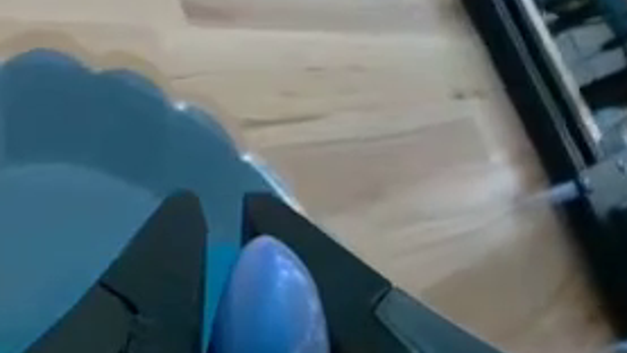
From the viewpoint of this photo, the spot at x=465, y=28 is 56 cm away.
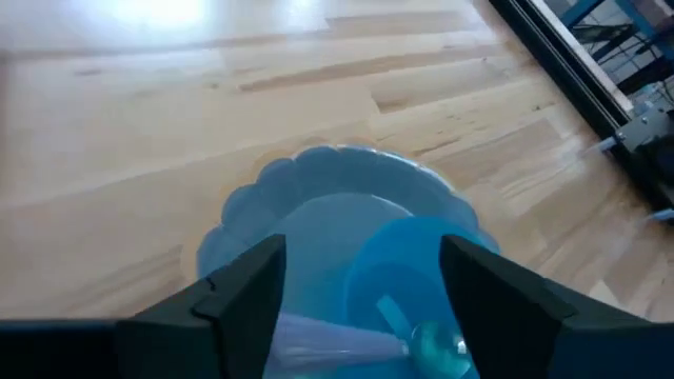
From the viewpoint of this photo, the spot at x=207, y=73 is 24 cm away.
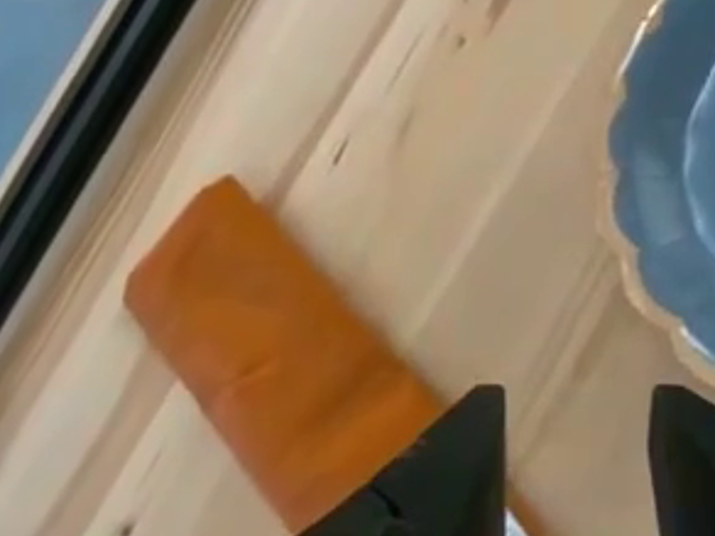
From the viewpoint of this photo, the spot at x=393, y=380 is 33 cm away.
